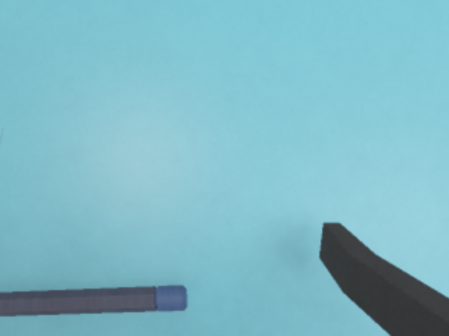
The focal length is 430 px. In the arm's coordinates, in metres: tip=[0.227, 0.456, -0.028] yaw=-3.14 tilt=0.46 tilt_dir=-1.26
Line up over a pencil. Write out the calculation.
Pencil: pixel (67, 301)
Going straight down, the gripper lands at: (168, 234)
Gap right in the image ≈ -0.033 m
Gap up in the image ≈ -0.023 m
Image right, in the arm's axes = (cos(yaw), sin(yaw)) = (cos(-3.14), sin(-3.14)) = (-1.000, -0.002)
Image up, in the arm's axes = (-sin(yaw), cos(yaw)) = (0.002, -1.000)
Move = gap right * image right + gap up * image up = -0.033 * (-1.000, -0.002) + (-0.023) * (0.002, -1.000) = (0.033, 0.023) m
Goal = tip + move = (0.227, 0.456) + (0.033, 0.023) = (0.260, 0.479) m
Distance to move = sqrt(0.033^2 + 0.023^2) = 0.040 m
Lined up to begin with (within 0.02 m)? 0.040 >= 0.02, so no
